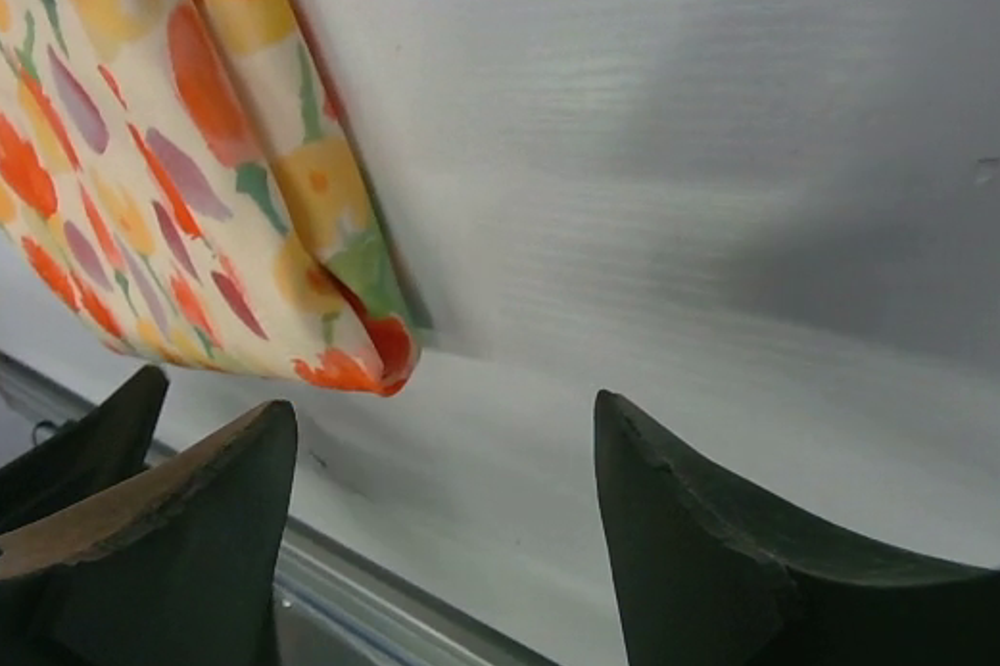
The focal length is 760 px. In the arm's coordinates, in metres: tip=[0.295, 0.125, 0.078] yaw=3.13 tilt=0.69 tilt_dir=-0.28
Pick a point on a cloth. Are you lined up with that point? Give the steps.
Cloth: at (75, 16)
Spot straight below the gripper: (580, 285)
Offset right in the image ≈ -0.115 m
Offset up in the image ≈ 0.053 m
Image right, in the arm's axes = (cos(yaw), sin(yaw)) = (cos(3.13), sin(3.13)) = (-1.000, 0.012)
Image up, in the arm's axes = (-sin(yaw), cos(yaw)) = (-0.012, -1.000)
Move = offset right × image right + offset up × image up = -0.115 × (-1.000, 0.012) + 0.053 × (-0.012, -1.000) = (0.114, -0.054) m
Target = tip + move = (0.295, 0.125) + (0.114, -0.054) = (0.409, 0.071) m
Length of the move = √(0.114² + (-0.054)²) = 0.126 m
Lined up (within 0.02 m)? 0.126 ≥ 0.02, so no
